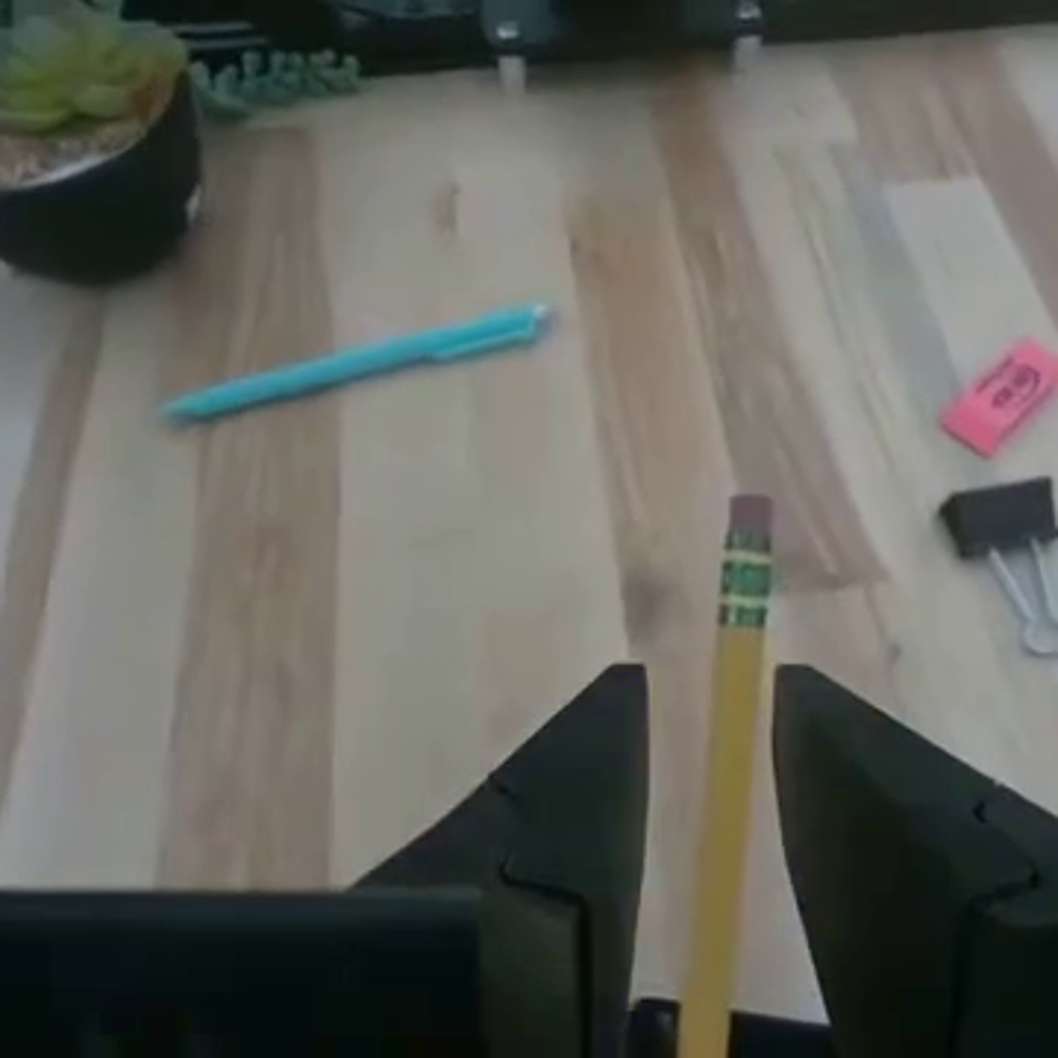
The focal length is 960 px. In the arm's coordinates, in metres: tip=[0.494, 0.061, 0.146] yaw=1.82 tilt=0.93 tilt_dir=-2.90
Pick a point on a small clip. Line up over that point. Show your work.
Small clip: pixel (1000, 518)
Spot straight below the gripper: (659, 942)
Error right in the picture ≈ 0.109 m
Error up in the picture ≈ 0.123 m
Picture right, in the arm's axes = (cos(yaw), sin(yaw)) = (cos(1.82), sin(1.82)) = (-0.247, 0.969)
Picture up, in the arm's axes = (-sin(yaw), cos(yaw)) = (-0.969, -0.247)
Move = error right * picture right + error up * picture up = 0.109 * (-0.247, 0.969) + 0.123 * (-0.969, -0.247) = (-0.146, 0.075) m
New position = tip + move = (0.494, 0.061) + (-0.146, 0.075) = (0.348, 0.136) m
Length of the move = sqrt((-0.146)^2 + 0.075^2) = 0.164 m
Lined up already (within 0.02 m)? 0.164 >= 0.02, so no
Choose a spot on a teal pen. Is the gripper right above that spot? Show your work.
Teal pen: pixel (504, 327)
Spot straight below the gripper: (659, 942)
Error right in the picture ≈ -0.053 m
Error up in the picture ≈ 0.209 m
Picture right, in the arm's axes = (cos(yaw), sin(yaw)) = (cos(1.82), sin(1.82)) = (-0.247, 0.969)
Picture up, in the arm's axes = (-sin(yaw), cos(yaw)) = (-0.969, -0.247)
Move = error right * picture right + error up * picture up = -0.053 * (-0.247, 0.969) + 0.209 * (-0.969, -0.247) = (-0.189, -0.103) m
New position = tip + move = (0.494, 0.061) + (-0.189, -0.103) = (0.305, -0.042) m
Length of the move = sqrt((-0.189)^2 + (-0.103)^2) = 0.215 m
Lined up (within 0.02 m)? 0.215 >= 0.02, so no
